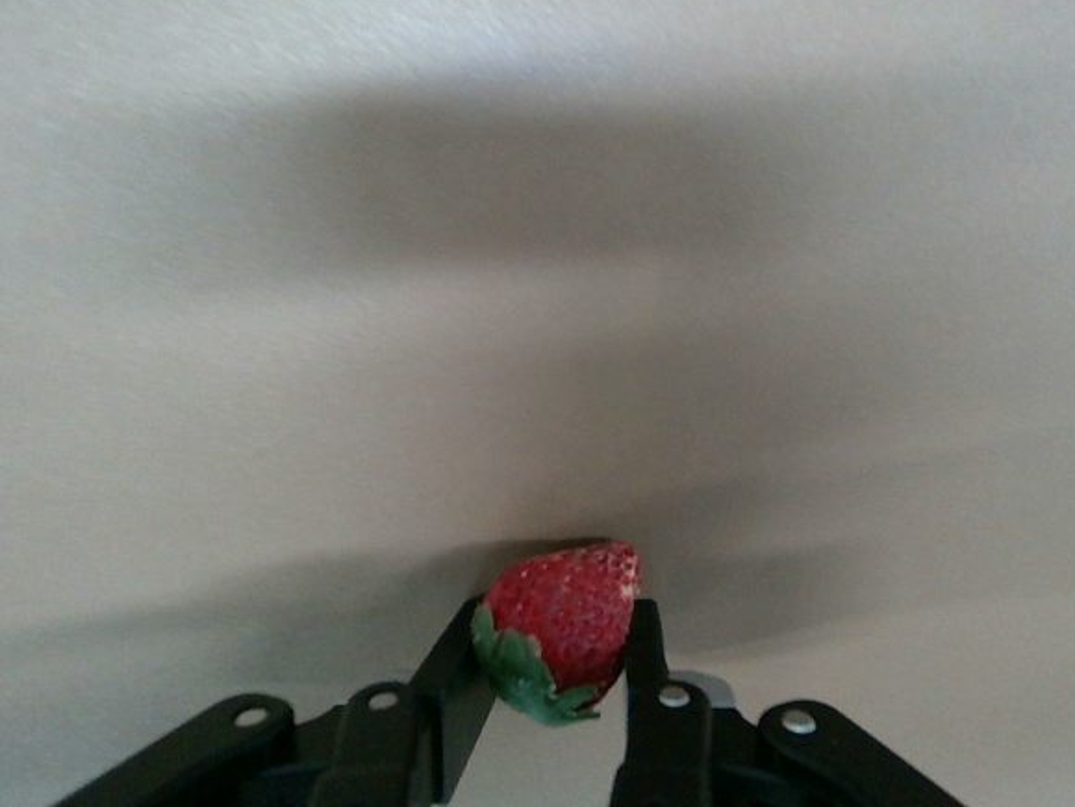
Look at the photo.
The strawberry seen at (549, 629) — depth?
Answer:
Approximately 13.2 centimeters.
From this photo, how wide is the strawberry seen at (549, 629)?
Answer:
Approximately 2.8 centimeters.
